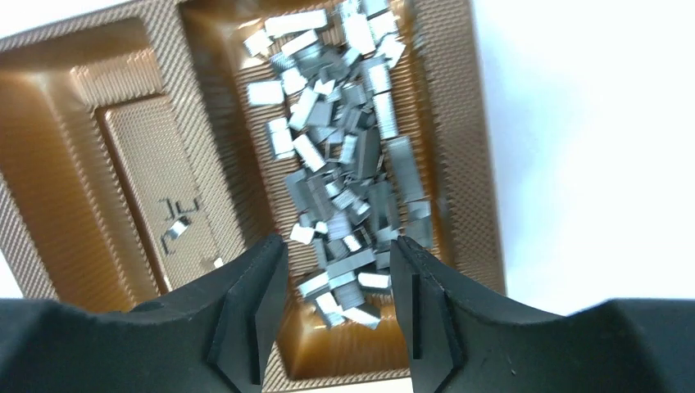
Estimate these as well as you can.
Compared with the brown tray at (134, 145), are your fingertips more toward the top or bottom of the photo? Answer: bottom
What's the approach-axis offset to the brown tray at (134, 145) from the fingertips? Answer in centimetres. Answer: 7.6
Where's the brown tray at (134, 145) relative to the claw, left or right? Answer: left
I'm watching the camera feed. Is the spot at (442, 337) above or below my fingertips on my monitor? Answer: below
